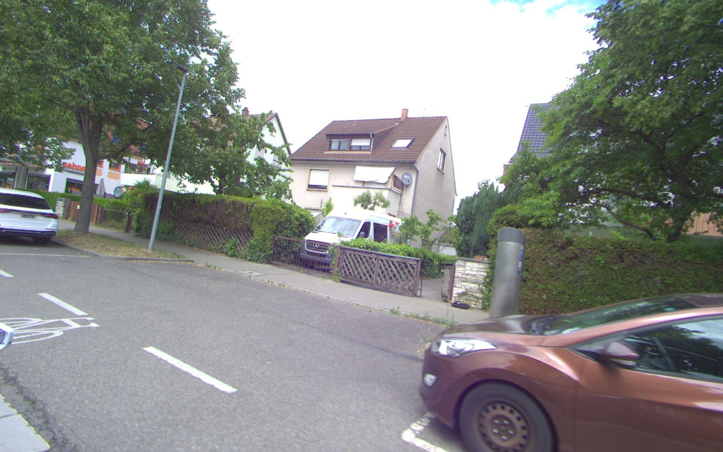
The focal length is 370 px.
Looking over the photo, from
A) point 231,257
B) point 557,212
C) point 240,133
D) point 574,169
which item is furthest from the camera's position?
point 240,133

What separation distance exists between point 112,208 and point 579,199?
26001mm

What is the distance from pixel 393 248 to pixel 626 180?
7663 mm

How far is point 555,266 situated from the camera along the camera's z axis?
8.15 metres

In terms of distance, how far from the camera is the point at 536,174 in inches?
396

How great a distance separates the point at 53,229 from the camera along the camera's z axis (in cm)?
1070

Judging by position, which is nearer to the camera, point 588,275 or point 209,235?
point 588,275

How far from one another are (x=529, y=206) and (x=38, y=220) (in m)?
13.3

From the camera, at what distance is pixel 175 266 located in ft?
35.0

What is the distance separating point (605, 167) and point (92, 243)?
14764 mm

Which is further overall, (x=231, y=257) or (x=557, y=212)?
(x=231, y=257)

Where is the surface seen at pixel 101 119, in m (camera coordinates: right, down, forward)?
(-9.48, -4.04, 13.44)

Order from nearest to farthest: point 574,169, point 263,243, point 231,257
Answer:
1. point 574,169
2. point 263,243
3. point 231,257

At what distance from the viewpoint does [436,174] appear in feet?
91.8

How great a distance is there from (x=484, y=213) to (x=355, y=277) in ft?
14.4

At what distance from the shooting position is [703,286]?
689cm

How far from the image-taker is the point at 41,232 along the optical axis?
10415 mm

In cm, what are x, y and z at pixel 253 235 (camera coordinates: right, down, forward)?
(-398, -4, 1354)

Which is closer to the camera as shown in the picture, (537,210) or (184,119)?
(537,210)

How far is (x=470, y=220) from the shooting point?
37.4 ft

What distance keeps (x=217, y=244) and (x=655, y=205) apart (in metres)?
14.2

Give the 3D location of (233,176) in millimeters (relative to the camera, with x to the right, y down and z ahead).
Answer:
(-6590, -2930, 18892)

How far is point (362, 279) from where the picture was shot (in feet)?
36.2
